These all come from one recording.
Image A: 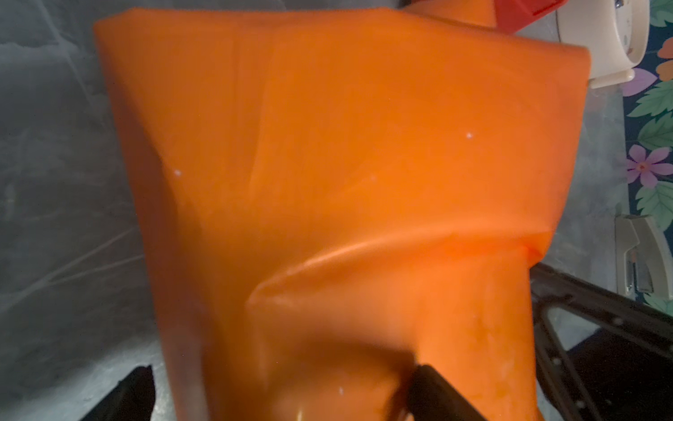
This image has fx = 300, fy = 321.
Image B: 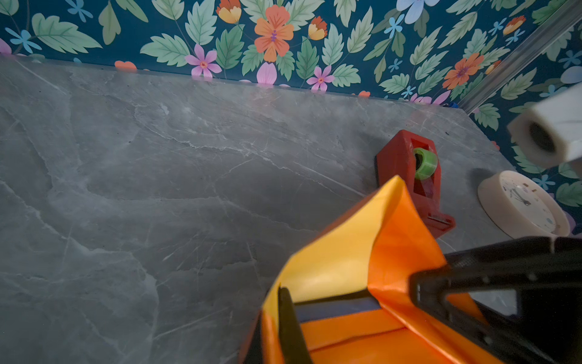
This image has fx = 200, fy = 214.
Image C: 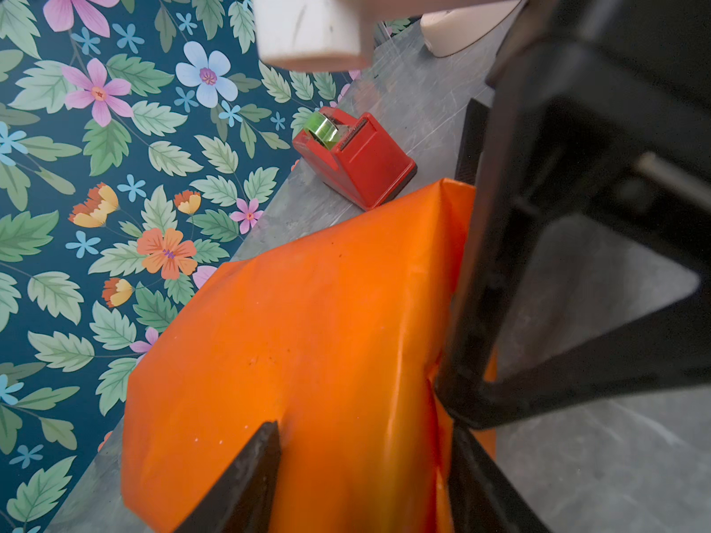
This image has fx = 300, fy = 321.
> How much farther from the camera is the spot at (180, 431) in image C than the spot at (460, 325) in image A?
38 mm
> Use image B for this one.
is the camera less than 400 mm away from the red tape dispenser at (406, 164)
Yes
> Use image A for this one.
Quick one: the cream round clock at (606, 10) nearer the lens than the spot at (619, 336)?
No
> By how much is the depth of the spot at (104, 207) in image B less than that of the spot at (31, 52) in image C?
157 mm
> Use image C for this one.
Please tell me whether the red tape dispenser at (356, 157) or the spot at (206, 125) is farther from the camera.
The spot at (206, 125)
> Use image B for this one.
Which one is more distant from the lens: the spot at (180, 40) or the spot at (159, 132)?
The spot at (180, 40)
